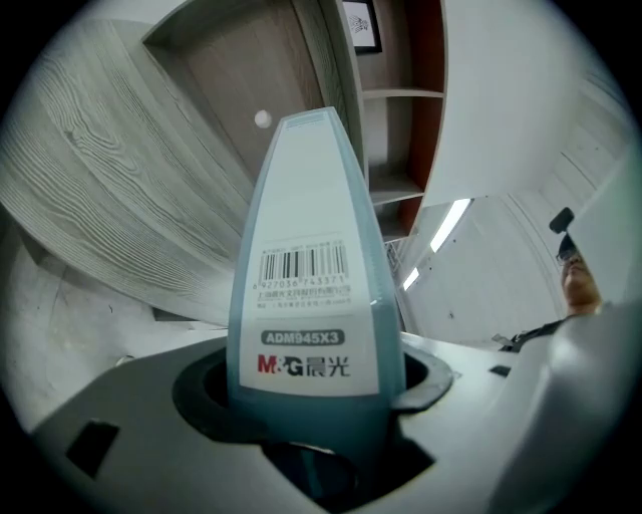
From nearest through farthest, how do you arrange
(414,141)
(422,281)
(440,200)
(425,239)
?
(414,141), (440,200), (425,239), (422,281)

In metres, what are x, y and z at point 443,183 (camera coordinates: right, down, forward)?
(0.607, -0.372, 0.588)

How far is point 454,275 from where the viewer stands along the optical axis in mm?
2332

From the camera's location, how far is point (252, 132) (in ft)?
1.120

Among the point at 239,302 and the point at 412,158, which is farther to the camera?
the point at 412,158

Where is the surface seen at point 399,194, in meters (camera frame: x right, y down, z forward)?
(0.268, -0.219, 0.464)

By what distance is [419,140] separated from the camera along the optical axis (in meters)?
0.355

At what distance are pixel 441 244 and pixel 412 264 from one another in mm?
1982

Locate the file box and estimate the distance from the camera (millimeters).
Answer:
[311,290], 67 millimeters

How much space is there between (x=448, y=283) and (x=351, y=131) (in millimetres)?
3439

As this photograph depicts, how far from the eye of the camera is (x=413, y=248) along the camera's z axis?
365.4cm

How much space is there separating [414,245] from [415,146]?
3.826m

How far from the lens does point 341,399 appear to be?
0.150 ft

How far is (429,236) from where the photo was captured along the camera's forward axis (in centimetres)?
286.2

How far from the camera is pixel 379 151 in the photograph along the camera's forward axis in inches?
17.25

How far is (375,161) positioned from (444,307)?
12.080ft

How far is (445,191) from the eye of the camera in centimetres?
63.3

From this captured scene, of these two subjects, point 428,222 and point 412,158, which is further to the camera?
point 428,222
